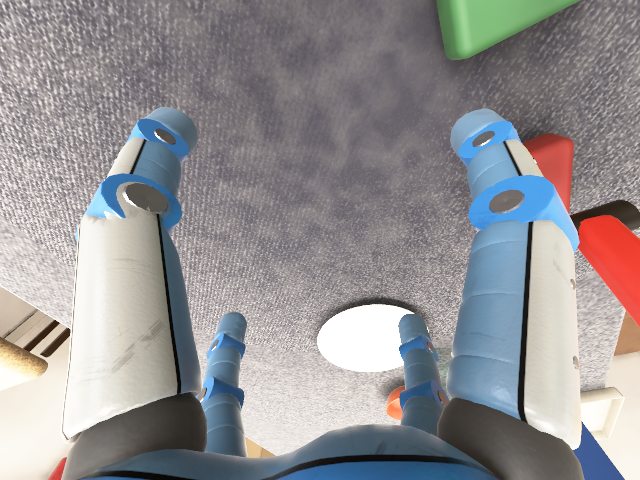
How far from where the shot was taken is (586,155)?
0.359 meters

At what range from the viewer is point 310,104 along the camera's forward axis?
1.083 ft

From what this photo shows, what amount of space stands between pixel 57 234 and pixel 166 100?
35.1cm

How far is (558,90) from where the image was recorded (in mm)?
315

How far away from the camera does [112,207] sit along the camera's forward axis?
0.054 metres

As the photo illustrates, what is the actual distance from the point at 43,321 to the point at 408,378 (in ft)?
8.007

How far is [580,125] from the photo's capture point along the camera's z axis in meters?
0.337

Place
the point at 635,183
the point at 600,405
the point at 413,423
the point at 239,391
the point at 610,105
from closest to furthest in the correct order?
the point at 413,423, the point at 239,391, the point at 610,105, the point at 635,183, the point at 600,405

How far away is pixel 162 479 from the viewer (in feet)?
0.101

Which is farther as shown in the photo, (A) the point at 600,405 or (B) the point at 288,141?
(A) the point at 600,405

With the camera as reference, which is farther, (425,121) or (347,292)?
(347,292)

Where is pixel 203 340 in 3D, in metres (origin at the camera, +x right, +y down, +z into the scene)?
(-0.294, 0.254, 0.629)

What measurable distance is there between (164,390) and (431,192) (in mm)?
421

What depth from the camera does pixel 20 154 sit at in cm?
37.5

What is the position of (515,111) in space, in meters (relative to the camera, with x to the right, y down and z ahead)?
(0.259, -0.170, 0.330)

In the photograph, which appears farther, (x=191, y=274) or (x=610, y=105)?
(x=191, y=274)

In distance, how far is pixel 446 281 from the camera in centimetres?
50.0

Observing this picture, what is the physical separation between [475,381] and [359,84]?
0.354 metres

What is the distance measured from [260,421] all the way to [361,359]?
53.4 centimetres

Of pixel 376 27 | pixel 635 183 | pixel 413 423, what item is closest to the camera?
pixel 413 423

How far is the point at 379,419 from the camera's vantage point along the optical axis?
864mm

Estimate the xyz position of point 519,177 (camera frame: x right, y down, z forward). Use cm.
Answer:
(4.9, -1.5, 6.1)

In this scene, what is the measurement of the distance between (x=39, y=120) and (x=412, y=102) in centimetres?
51.4
